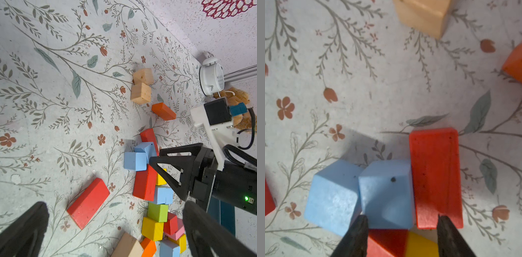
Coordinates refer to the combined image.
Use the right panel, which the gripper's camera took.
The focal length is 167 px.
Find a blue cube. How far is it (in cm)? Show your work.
Position in the image: (387, 191)
Edge pixels: (360, 198), (413, 193)
Apparent span = sqrt((413 - 360)^2 + (198 - 193)^2) = 53 px
Real span: about 3.1 cm
Depth = focal length * real span / apparent span = 167 * 3.1 / 53 = 9.8 cm
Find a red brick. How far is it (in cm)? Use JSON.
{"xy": [435, 178], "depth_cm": 10.3}
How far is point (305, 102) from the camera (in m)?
0.127
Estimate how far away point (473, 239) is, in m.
0.121
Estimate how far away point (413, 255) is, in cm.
10.7
